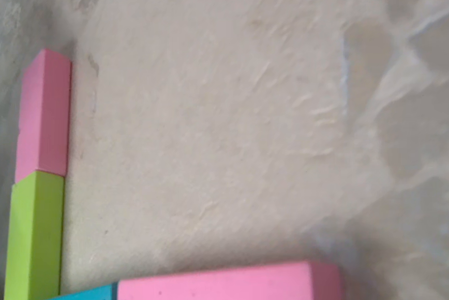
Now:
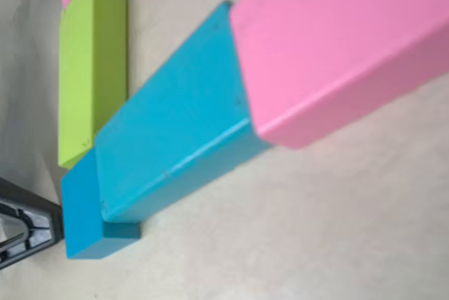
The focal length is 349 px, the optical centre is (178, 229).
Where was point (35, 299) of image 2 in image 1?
out of view
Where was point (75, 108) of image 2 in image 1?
[14, 271]
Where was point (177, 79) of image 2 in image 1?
out of view
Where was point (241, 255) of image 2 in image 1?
out of view
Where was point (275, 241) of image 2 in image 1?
out of view
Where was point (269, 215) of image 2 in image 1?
out of view
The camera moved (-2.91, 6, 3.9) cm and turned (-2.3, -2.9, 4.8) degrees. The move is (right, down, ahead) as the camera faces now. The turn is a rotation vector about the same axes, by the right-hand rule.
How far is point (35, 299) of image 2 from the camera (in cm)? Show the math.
Same point in image 1: out of view, so can't triangulate
Depth ≈ 19.2 cm
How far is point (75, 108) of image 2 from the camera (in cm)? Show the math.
Same point in image 1: (14, 271)
Lens distortion: small, but non-square pixels can throw off triangulation
Depth ≈ 13.0 cm
